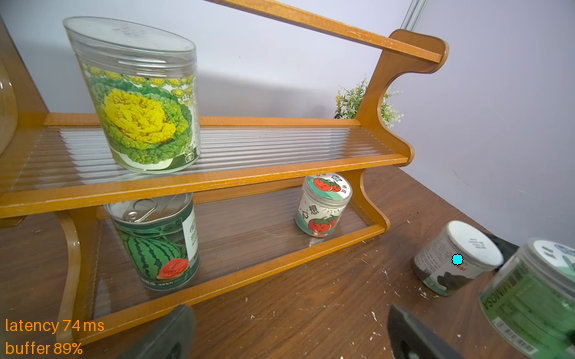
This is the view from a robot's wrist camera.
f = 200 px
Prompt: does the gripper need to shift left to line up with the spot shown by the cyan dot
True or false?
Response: false

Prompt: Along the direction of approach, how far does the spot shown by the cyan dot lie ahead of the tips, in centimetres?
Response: around 17.9 cm

